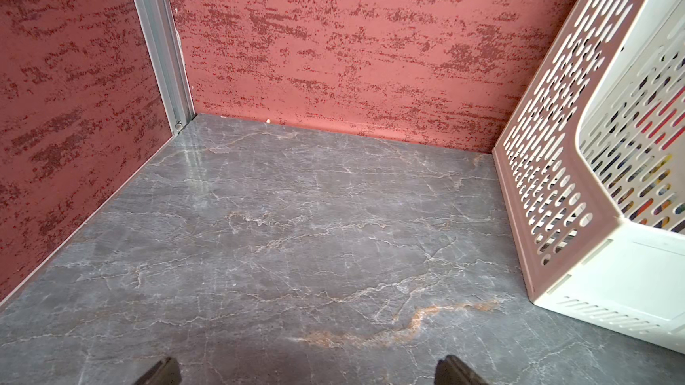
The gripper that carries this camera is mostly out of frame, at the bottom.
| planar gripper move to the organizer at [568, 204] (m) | right 0.208, up 0.001 |
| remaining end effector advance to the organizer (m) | 0.132 |
